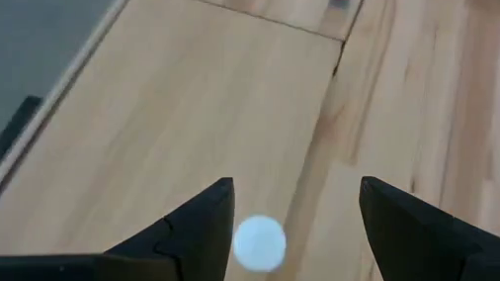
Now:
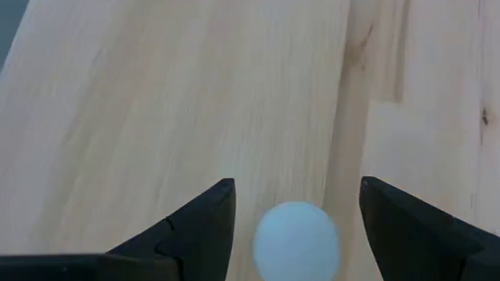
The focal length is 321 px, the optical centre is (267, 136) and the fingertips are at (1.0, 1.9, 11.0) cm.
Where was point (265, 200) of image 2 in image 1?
[242, 217]
